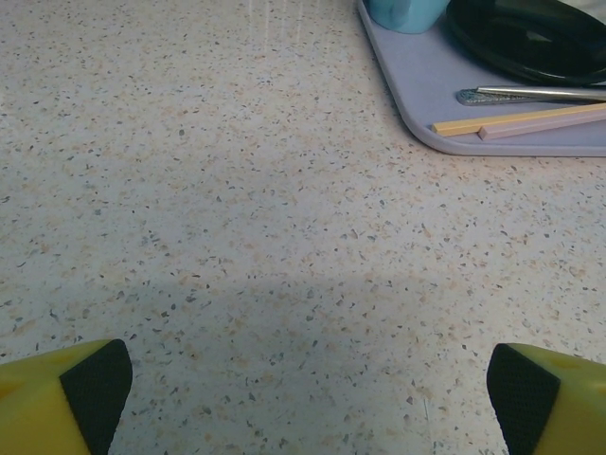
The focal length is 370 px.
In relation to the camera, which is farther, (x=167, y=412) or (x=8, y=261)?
(x=8, y=261)

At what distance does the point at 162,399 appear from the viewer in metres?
0.139

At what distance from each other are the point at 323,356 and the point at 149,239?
0.325 ft

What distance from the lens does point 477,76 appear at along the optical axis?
0.938 ft

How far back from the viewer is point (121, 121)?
0.223 metres

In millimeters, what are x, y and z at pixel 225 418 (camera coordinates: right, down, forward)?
(-29, 72, 137)

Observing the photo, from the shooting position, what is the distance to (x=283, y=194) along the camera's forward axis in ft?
0.666

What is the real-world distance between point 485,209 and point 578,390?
16.2 cm

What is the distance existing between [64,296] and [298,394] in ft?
0.355

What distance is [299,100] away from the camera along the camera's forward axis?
254 mm

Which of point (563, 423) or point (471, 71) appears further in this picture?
point (471, 71)

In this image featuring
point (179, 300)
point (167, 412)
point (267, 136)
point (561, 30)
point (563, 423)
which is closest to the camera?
point (563, 423)

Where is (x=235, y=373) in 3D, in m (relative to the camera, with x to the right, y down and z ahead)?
(-0.027, 0.058, 0.147)

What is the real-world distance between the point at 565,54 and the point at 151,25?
340 mm

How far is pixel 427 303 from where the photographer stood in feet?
0.570

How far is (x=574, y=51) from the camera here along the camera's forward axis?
30.8 centimetres

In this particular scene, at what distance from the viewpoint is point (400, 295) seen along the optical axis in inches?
6.88

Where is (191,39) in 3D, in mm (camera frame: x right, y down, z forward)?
(-86, -145, 284)

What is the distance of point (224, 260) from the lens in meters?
0.176

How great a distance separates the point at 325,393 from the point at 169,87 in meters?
0.214

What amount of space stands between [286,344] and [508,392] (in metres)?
0.090

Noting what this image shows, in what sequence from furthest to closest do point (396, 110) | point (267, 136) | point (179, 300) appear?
1. point (396, 110)
2. point (267, 136)
3. point (179, 300)

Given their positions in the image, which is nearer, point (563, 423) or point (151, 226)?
point (563, 423)
